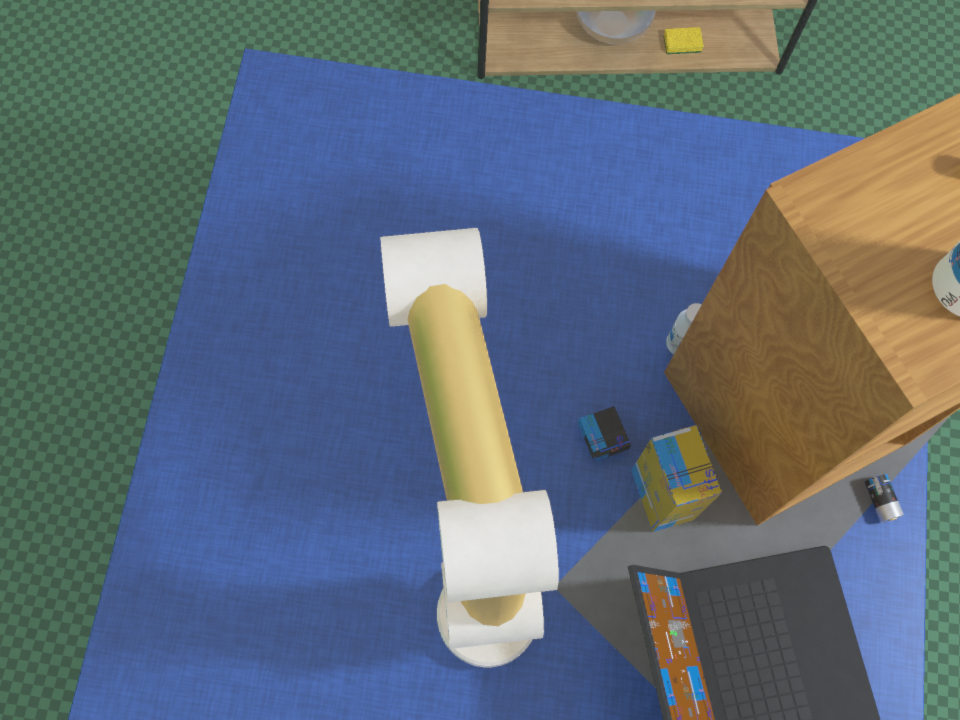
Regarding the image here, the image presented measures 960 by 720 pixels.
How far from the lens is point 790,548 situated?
1556 mm

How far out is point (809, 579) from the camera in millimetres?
1530

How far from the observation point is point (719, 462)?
159.2 cm

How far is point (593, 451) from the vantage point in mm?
1572

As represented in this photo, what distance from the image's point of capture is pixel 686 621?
148.2cm

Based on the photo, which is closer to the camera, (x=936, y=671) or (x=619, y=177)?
(x=619, y=177)

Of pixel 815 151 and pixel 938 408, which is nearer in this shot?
pixel 938 408

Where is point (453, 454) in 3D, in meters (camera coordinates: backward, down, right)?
(-1.164, 0.099, -0.028)

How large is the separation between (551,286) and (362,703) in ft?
2.159

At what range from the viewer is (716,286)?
4.354ft

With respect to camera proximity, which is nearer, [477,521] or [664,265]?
[477,521]

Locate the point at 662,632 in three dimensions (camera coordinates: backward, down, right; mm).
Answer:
(-1374, 336, 225)

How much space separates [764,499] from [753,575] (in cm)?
11.5

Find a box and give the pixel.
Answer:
(604, 433)

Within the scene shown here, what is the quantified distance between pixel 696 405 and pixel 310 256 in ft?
2.020

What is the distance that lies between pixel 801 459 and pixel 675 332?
32.9 centimetres

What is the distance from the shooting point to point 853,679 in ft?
4.878

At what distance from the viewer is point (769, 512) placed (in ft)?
4.916
